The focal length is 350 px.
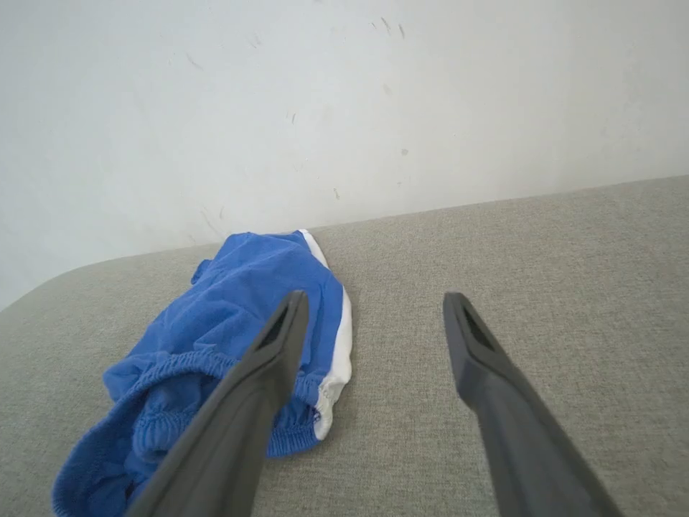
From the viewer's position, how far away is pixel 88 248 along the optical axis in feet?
2.671

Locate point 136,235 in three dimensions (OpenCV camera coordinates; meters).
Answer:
(-0.419, -0.048, 0.756)

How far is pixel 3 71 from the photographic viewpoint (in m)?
0.605

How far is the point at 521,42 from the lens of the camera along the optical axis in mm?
404

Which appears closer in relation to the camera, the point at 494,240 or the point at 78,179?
the point at 494,240

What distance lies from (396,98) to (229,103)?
9.83 inches

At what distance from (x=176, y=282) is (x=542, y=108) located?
1.639 ft

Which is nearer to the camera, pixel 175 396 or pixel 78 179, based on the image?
pixel 175 396

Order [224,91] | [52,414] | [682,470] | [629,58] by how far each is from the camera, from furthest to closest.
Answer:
[224,91]
[629,58]
[52,414]
[682,470]

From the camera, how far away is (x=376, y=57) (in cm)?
45.6

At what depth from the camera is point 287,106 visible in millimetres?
524

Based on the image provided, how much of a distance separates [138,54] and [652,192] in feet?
2.248

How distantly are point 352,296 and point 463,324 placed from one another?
204 millimetres

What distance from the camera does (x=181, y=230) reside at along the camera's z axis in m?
0.718

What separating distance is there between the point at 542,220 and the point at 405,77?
0.266m

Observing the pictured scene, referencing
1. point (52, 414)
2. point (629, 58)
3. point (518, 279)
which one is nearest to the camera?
point (518, 279)

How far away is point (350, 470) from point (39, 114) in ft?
2.566

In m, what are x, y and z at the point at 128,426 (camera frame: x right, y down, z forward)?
(-0.105, 0.082, 0.181)

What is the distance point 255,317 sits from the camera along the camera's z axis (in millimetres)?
241

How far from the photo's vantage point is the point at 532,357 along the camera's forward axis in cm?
20.0

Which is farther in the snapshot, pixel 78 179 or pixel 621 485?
pixel 78 179

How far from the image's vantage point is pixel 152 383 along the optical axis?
0.176 metres

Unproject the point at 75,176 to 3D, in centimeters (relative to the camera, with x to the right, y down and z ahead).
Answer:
(-50.5, -15.5, 70.2)
